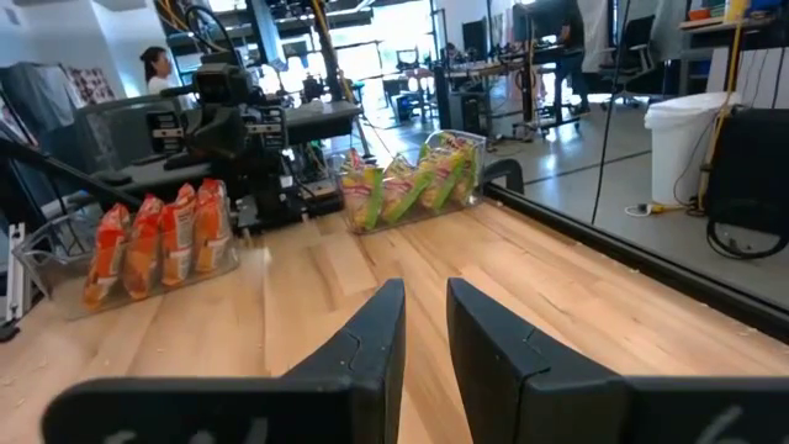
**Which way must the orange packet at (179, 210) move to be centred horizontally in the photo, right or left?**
Right

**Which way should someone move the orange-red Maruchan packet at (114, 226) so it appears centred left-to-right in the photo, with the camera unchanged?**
Right

